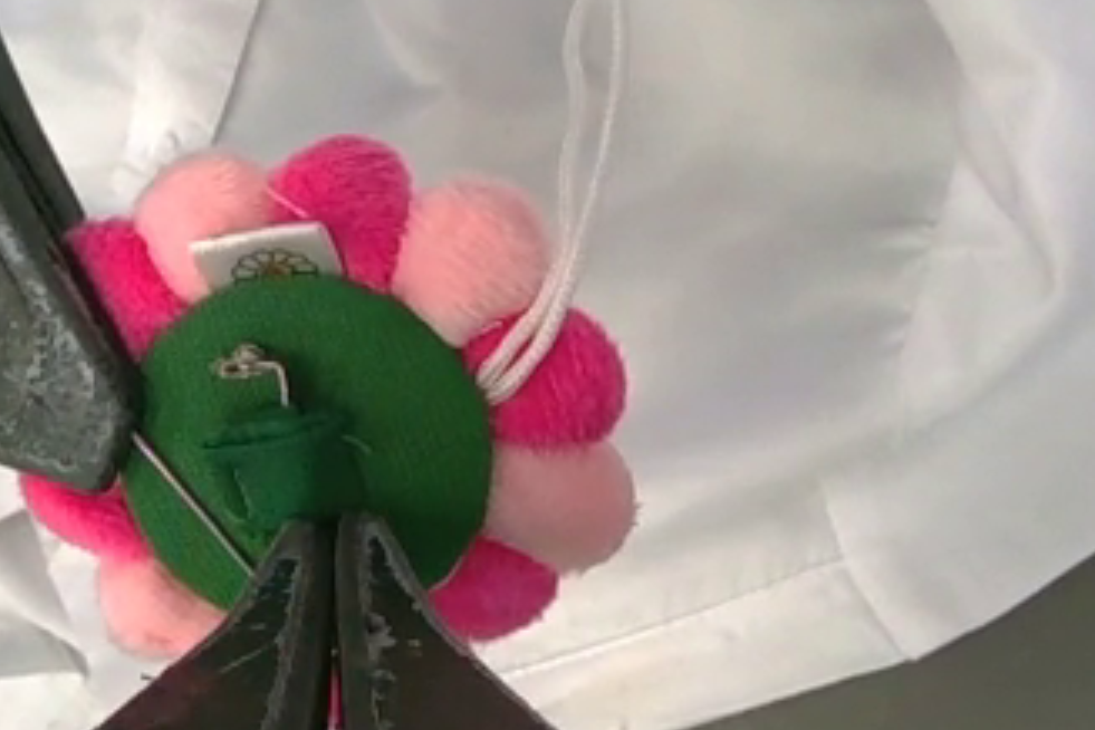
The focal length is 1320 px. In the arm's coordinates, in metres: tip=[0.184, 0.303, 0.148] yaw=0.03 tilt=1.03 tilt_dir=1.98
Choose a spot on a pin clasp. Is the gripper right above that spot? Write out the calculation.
Pin clasp: pixel (249, 363)
Going straight down, the gripper lands at: (654, 497)
Offset right in the picture: about -0.003 m
Offset up in the picture: about 0.019 m
Picture right, in the arm's axes = (cos(yaw), sin(yaw)) = (cos(0.03), sin(0.03)) = (1.000, 0.030)
Picture up, in the arm's axes = (-sin(yaw), cos(yaw)) = (-0.030, 1.000)
Move = offset right * picture right + offset up * picture up = -0.003 * (1.000, 0.030) + 0.019 * (-0.030, 1.000) = (-0.004, 0.019) m
Goal = tip + move = (0.184, 0.303) + (-0.004, 0.019) = (0.180, 0.322) m
Distance to move = sqrt((-0.004)^2 + 0.019^2) = 0.019 m
Lined up (within 0.02 m)? 0.019 < 0.02, so yes
